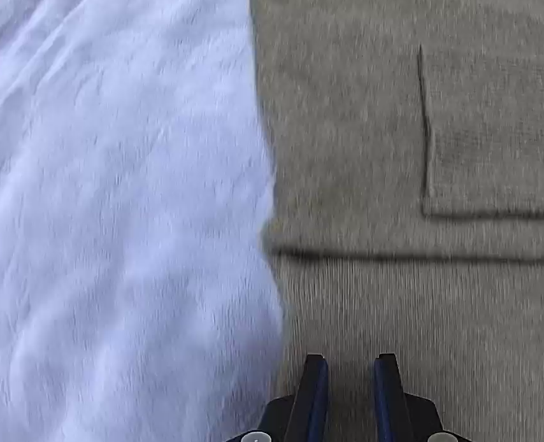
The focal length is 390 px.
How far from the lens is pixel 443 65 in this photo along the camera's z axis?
0.143m

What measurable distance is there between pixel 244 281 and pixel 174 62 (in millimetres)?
114

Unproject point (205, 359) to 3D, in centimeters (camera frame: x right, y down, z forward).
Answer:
(-2.5, 4.8, 13.3)

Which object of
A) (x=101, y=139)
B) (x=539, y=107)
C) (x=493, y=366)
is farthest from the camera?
(x=101, y=139)

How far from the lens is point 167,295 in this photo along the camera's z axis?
144 mm

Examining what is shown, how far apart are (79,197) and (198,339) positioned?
8.6 cm

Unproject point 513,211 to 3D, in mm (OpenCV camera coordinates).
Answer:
(83, -5, 118)

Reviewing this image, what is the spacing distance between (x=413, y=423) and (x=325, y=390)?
0.101ft

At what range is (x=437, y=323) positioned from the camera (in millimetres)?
115

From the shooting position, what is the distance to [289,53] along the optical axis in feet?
0.531

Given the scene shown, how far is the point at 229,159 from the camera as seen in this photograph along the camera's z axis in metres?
0.158

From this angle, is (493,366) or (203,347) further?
(203,347)

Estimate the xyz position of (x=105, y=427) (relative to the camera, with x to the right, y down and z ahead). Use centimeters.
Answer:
(-7.0, 7.8, 13.1)

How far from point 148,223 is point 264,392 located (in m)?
0.080

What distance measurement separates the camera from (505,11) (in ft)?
0.496

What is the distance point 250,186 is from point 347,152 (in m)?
0.039

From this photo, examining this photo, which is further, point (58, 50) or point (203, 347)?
point (58, 50)

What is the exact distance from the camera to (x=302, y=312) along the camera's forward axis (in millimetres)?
126

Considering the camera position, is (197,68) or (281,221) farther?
(197,68)

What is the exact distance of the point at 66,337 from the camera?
0.481 feet

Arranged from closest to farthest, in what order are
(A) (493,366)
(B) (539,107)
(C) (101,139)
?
(A) (493,366)
(B) (539,107)
(C) (101,139)

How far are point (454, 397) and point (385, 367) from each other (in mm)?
31

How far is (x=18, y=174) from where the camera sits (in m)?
0.178
